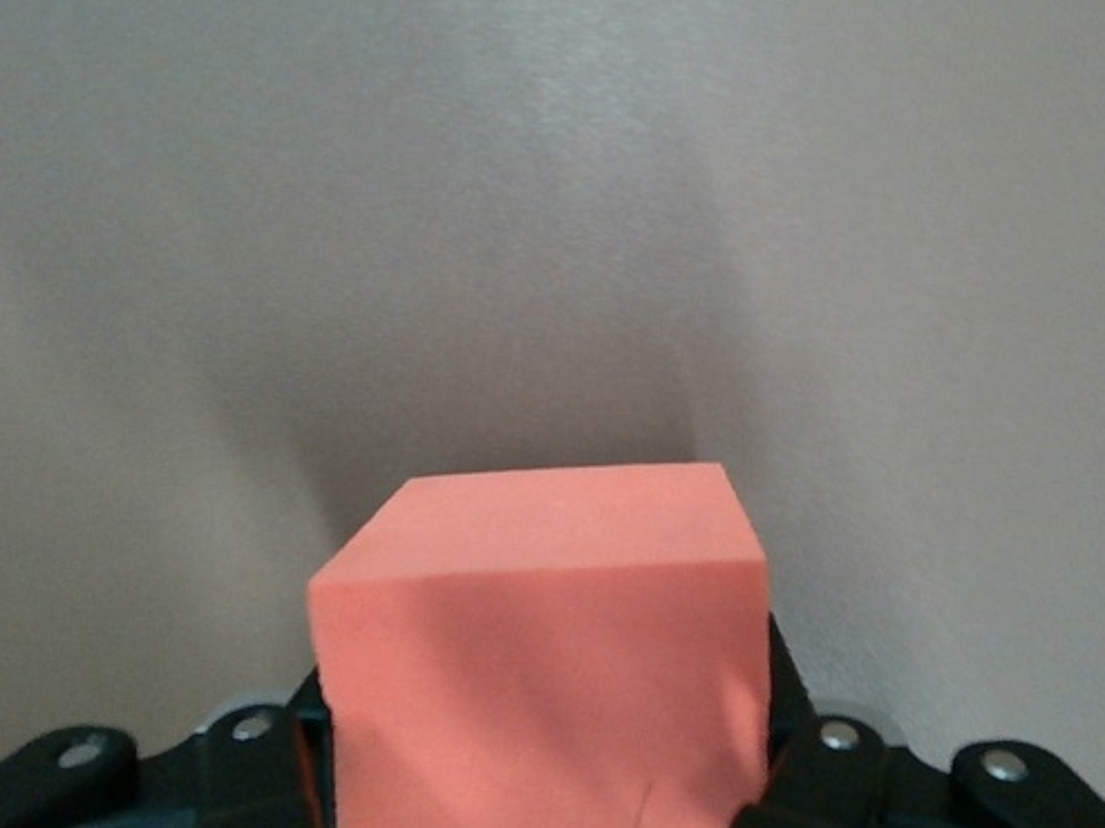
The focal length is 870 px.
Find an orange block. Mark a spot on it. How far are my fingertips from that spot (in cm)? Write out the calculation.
Where the fingertips would meet: at (567, 673), depth ≈ 16.4 cm
Orange block: at (542, 638), depth ≈ 11.6 cm
Forward = object depth - fingertip depth = 11.6 - 16.4 = -4.8 cm
Right of the fingertips ≈ 0.0 cm
Down from the fingertips ≈ -2.3 cm
Straight-line distance = √(forward² + right² + down²) = √((-4.8)² + 0.0² + (-2.3)²) = 5.3 cm
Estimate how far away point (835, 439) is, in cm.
18.5
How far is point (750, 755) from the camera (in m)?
0.118
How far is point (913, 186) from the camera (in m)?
0.181
